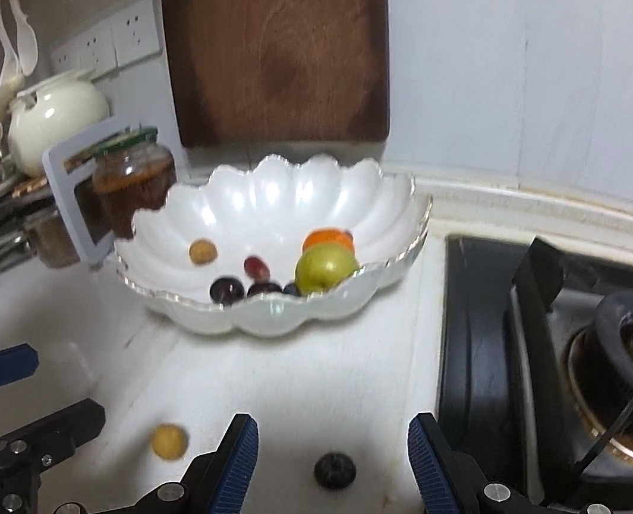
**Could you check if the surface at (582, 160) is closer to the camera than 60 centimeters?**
Yes

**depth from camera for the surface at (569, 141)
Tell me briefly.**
33 centimeters or so.

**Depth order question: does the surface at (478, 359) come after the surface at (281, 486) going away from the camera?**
Yes

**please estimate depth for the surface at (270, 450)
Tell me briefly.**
19 centimeters.

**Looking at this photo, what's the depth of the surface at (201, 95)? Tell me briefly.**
Roughly 41 centimeters from the viewpoint.

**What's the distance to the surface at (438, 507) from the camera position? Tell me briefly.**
It's about 7 centimeters away.

